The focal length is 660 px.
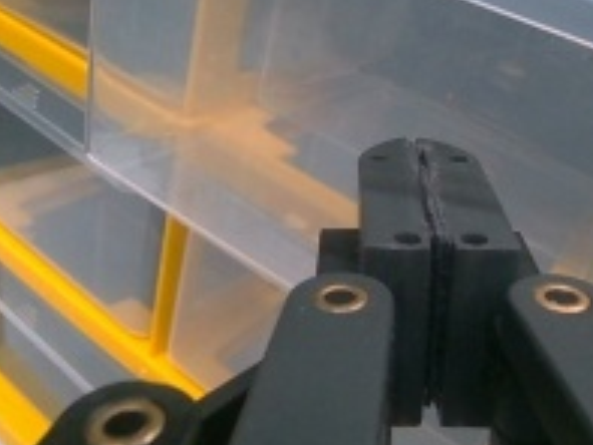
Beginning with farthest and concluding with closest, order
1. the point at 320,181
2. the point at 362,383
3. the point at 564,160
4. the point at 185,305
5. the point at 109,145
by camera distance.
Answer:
the point at 185,305 > the point at 109,145 > the point at 320,181 > the point at 564,160 > the point at 362,383

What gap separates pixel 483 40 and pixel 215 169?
0.090 metres

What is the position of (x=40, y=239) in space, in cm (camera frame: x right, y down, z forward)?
(-9.9, 0.6, 26.7)

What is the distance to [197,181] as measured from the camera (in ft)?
0.619

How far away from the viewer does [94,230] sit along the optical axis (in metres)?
0.242

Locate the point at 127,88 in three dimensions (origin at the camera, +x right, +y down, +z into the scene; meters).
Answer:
(-0.048, -0.039, 0.191)

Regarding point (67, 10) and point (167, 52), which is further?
point (67, 10)

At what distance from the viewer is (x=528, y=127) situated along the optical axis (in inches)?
4.58

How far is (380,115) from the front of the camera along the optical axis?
5.83 inches

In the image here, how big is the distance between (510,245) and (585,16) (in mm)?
35

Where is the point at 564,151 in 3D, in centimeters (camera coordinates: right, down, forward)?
(4.8, -1.2, 11.1)

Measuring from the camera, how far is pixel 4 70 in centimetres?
23.3

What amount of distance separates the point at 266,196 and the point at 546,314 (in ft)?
0.370

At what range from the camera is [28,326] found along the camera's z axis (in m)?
0.276

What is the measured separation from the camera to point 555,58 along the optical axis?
105 millimetres

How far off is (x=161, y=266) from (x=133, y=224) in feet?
0.058

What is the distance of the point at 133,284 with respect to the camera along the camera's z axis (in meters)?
0.238

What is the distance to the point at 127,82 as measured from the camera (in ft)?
0.625

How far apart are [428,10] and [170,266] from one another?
129 millimetres

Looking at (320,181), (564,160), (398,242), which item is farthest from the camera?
(320,181)

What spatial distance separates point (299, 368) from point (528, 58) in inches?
2.91

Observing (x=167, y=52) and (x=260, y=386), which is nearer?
(x=260, y=386)

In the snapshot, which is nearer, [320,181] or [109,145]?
[320,181]
